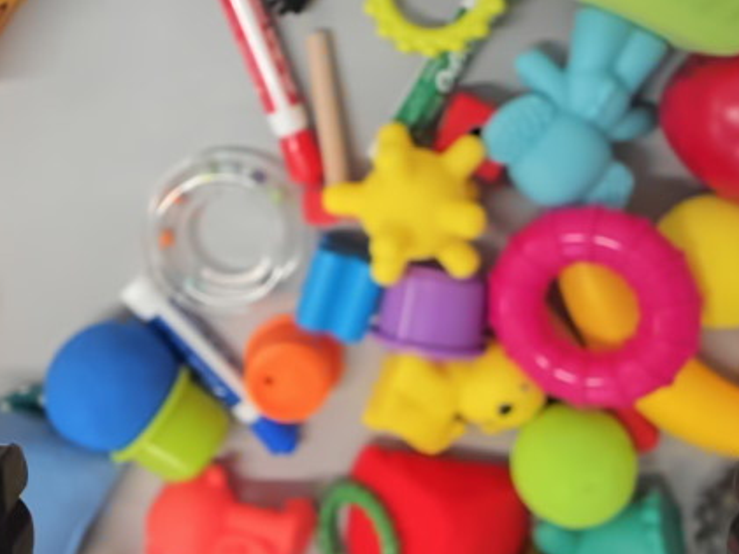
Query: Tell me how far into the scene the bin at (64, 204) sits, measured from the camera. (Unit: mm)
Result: 453 millimeters, roughly.
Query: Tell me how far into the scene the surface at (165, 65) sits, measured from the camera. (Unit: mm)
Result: 429 millimeters, roughly.
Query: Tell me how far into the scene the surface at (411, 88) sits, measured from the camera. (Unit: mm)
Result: 410 millimeters, roughly.
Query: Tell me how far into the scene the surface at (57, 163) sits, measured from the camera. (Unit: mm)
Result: 447 millimeters, roughly.
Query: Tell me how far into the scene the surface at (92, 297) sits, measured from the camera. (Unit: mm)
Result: 468 millimeters, roughly.
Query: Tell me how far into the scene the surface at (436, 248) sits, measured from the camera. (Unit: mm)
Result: 396 millimeters, roughly.
